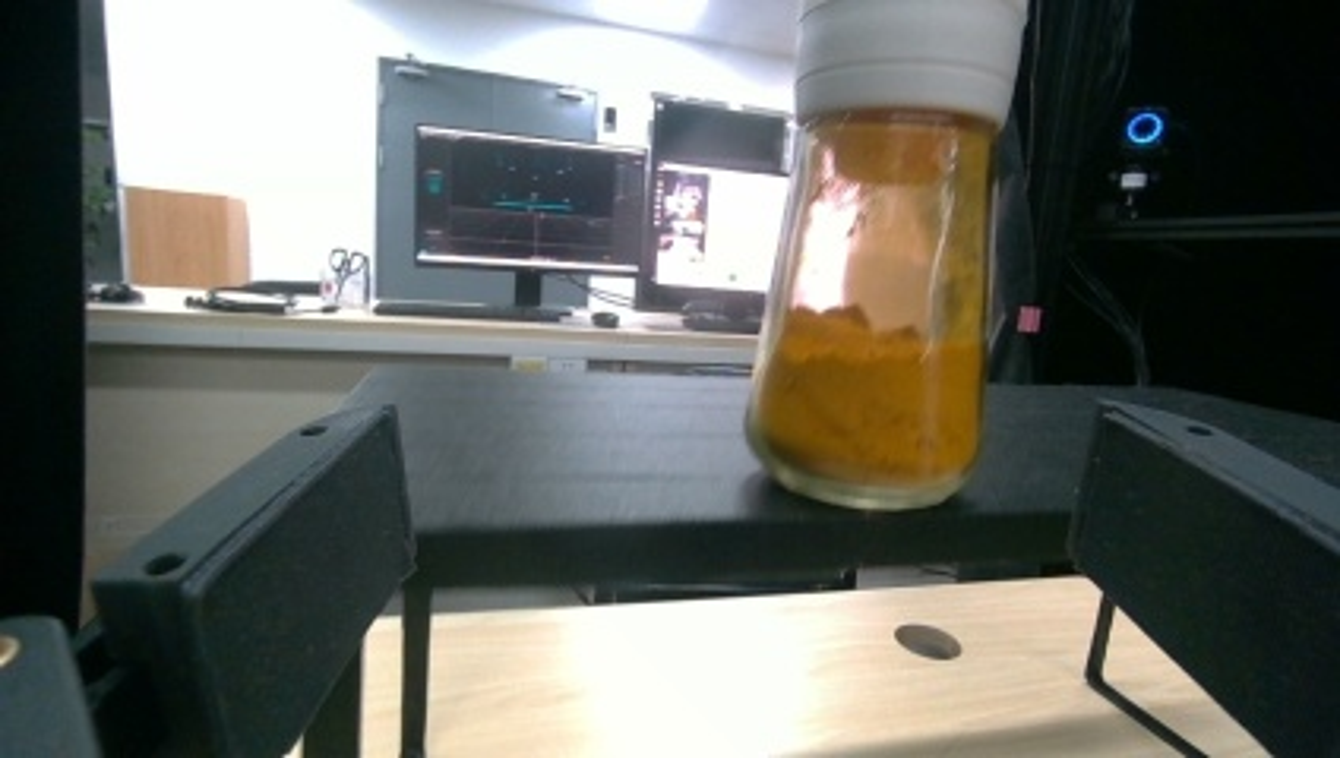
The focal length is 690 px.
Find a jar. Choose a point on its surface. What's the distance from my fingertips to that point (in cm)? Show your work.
Where the fingertips would meet: pixel (732, 419), depth ≈ 11.2 cm
Jar: pixel (877, 364), depth ≈ 17.7 cm
Ahead = object depth - fingertip depth = 17.7 - 11.2 = 6.5 cm
Right of the fingertips ≈ 4.3 cm
Down from the fingertips ≈ -1.0 cm
Straight-line distance = √(ahead² + right² + down²) = √(6.5² + 4.3² + (-1.0)²) = 7.9 cm
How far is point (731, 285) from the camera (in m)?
1.930
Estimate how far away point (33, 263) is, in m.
1.005
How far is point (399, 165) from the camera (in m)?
3.677
